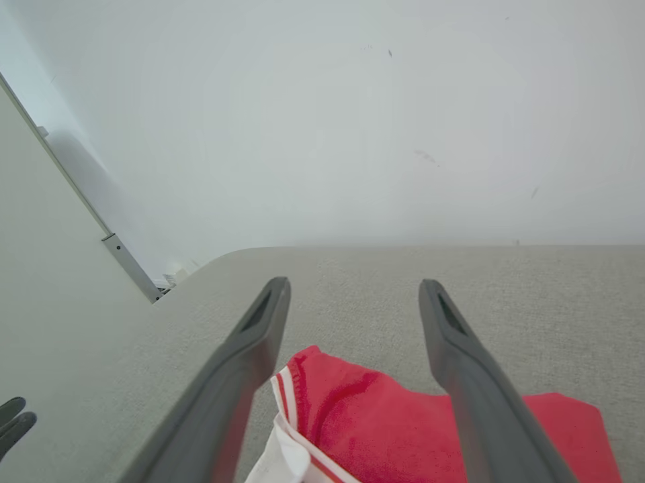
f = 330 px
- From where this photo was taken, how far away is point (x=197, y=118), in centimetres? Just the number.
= 75.1
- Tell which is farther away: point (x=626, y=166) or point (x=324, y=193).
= point (x=324, y=193)
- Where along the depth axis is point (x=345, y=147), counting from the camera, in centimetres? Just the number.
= 61.6
